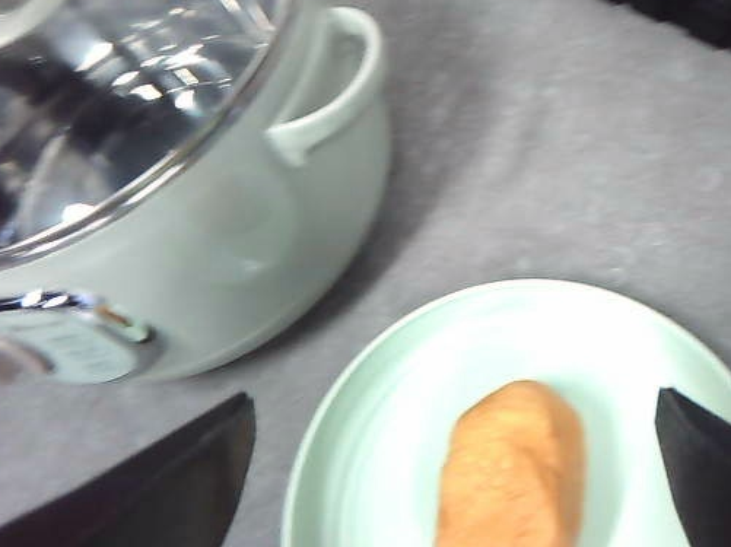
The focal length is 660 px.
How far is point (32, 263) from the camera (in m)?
0.247
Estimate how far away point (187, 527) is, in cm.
9.7
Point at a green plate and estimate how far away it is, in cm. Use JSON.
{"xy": [361, 503], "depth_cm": 29.8}
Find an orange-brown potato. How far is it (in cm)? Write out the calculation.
Pixel: (509, 512)
Opposite edges: (441, 489), (581, 501)
Size in the image = sqrt((581 - 441)**2 + (501 - 489)**2) = 141 px
True size ~ 5.2 cm
Distance from the camera = focal length * true size / size in the image = 660 * 5.2 / 141 = 24.3 cm
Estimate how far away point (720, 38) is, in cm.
38.4
